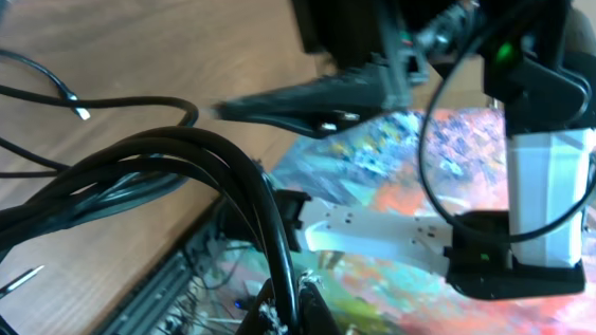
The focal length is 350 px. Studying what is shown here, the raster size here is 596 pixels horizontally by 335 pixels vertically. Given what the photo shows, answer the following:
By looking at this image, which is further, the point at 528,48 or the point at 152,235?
the point at 152,235

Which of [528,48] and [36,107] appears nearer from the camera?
[528,48]

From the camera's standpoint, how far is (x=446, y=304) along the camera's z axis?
130.9 centimetres

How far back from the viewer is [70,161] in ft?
1.177

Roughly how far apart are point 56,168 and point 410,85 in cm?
34.6

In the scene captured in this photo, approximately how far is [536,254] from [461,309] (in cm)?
112.0

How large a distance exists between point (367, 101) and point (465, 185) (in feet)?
3.189

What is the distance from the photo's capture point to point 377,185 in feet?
3.718

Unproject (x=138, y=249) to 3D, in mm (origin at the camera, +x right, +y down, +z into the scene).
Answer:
(-208, 107, 441)

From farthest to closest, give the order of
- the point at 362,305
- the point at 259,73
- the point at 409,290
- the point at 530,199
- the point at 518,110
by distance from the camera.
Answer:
the point at 362,305
the point at 409,290
the point at 259,73
the point at 530,199
the point at 518,110

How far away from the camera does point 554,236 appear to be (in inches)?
12.67

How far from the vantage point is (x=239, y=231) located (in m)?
0.530

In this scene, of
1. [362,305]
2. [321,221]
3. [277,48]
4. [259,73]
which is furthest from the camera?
[362,305]

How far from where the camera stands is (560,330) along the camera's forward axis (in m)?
1.171

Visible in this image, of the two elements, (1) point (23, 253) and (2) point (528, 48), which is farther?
(1) point (23, 253)

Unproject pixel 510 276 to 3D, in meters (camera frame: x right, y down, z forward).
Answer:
(0.223, 0.114, 0.357)

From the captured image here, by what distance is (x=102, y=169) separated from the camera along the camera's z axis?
0.333ft

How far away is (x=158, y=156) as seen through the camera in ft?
0.333

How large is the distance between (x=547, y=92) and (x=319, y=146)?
0.921m

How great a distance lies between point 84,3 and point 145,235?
0.280 m

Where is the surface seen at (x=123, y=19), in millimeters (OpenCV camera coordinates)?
(-208, -177, 410)

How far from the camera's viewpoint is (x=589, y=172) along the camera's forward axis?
27.5cm

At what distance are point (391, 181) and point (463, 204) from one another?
0.224 meters
